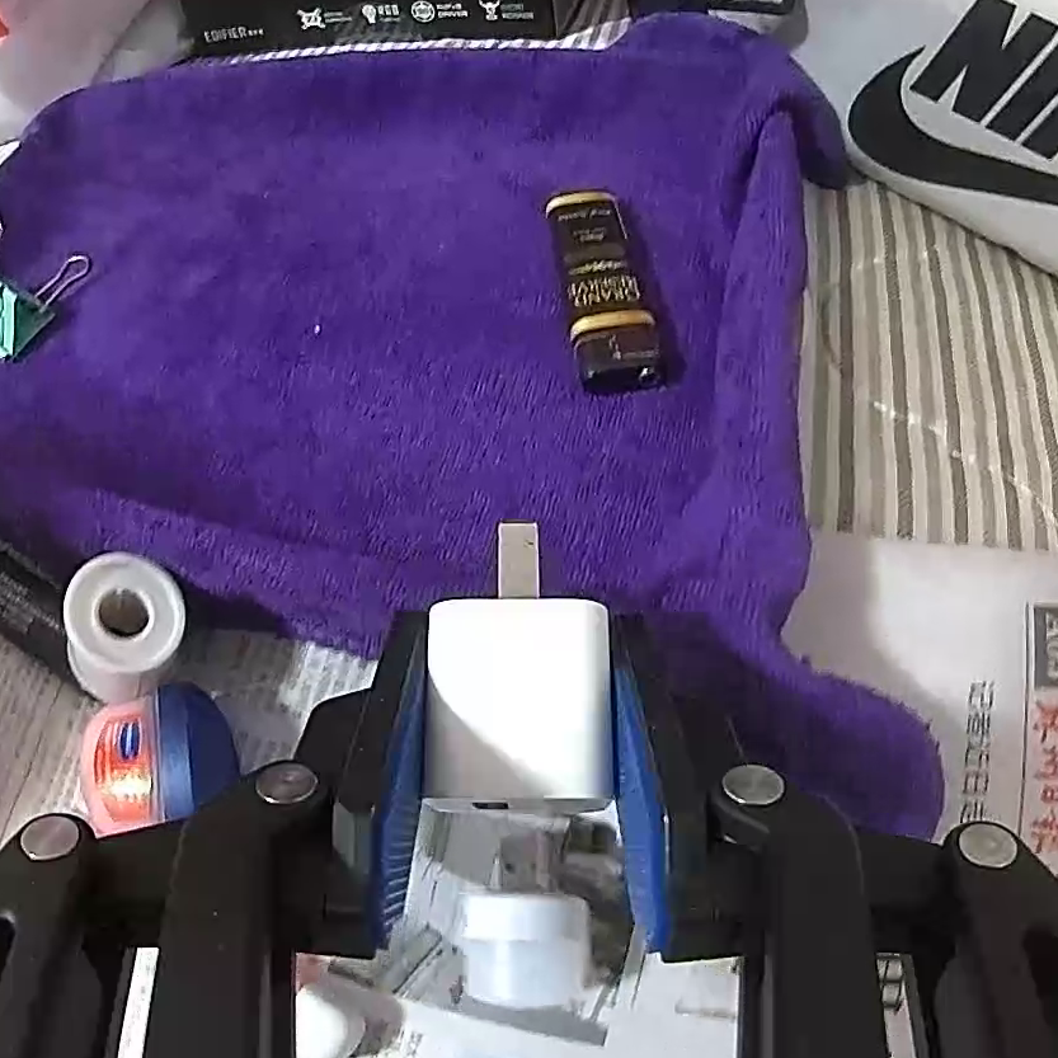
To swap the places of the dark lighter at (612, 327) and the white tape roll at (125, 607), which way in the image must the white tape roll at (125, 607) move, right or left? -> right
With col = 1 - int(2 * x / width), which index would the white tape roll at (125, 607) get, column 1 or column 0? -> column 1
